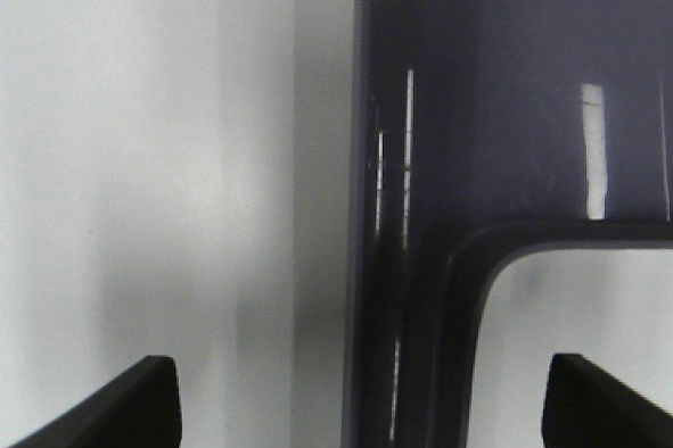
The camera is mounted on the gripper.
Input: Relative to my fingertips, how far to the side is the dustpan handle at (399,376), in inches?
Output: Best guess: 0.4 inches to the right.
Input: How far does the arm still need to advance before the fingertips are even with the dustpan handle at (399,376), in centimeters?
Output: 3.5 centimeters from the fingertips.
